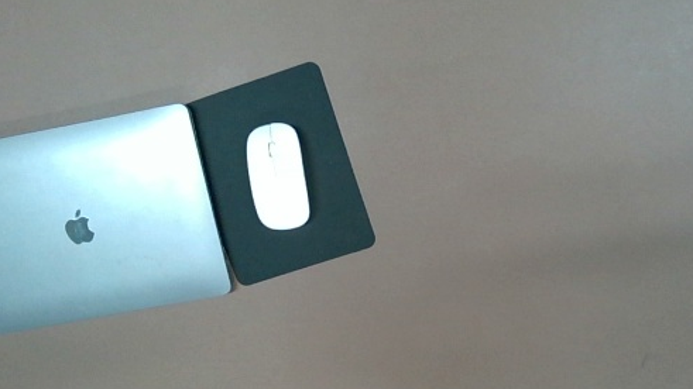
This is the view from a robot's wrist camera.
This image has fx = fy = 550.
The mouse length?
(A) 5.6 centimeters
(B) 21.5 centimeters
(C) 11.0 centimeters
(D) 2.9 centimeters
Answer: (C) 11.0 centimeters
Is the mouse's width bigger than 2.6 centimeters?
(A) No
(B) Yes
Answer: (B) Yes
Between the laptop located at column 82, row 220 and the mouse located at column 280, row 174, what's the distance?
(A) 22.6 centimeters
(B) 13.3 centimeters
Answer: (A) 22.6 centimeters
